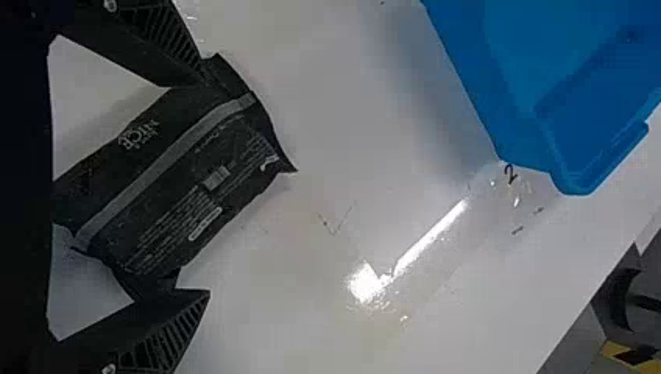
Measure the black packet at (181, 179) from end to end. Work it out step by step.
True size ≈ 13.0 cm
Endpoints: (87, 255), (266, 112)
Size in pixels = √((266 - 87)² + (255 - 112)²) = 229 px
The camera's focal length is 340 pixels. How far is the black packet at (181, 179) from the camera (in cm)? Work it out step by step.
Distance = focal length × true size / size in pixels = 340 × 13.0 / 229 = 19.3 cm
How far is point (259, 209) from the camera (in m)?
0.234
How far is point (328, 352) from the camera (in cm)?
25.4
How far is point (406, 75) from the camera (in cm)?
27.9
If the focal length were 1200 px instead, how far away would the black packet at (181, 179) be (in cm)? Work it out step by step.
Distance = focal length × true size / size in pixels = 1200 × 13.0 / 229 = 68.1 cm
